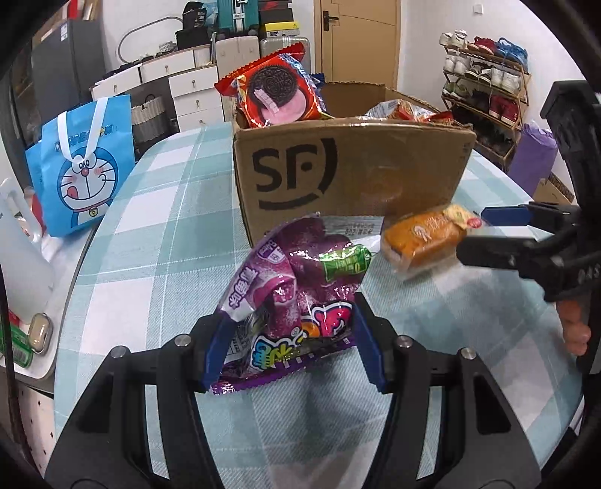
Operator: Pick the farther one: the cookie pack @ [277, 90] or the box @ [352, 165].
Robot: It would be the box.
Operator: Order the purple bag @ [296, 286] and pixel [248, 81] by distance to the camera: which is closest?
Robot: That's the purple bag @ [296, 286].
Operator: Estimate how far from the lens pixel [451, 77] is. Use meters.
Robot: It's 1.454 m away.
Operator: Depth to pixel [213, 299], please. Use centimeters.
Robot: Pixel [213, 299] sits about 19.1 cm away.
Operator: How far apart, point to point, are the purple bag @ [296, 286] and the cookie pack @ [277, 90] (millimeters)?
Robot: Estimated: 136 mm.
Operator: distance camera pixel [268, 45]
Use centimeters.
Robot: I'd estimate 132.2 cm.
